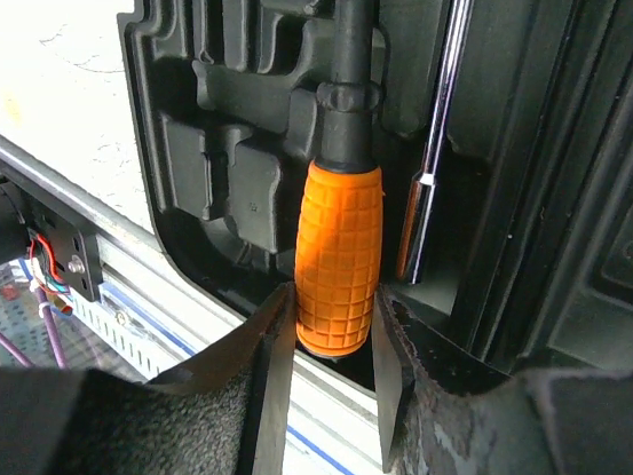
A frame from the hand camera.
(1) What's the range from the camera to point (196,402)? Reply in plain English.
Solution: Somewhere near 43 millimetres.
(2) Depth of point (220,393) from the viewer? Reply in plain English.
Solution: Estimated at 63 millimetres.
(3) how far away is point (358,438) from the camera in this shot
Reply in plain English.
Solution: I'd say 221 millimetres.
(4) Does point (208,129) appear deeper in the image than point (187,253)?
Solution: no
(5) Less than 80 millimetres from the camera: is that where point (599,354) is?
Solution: no
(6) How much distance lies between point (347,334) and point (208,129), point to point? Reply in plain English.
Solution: My estimate is 93 millimetres.
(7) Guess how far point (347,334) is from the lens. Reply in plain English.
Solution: Roughly 138 millimetres from the viewpoint.
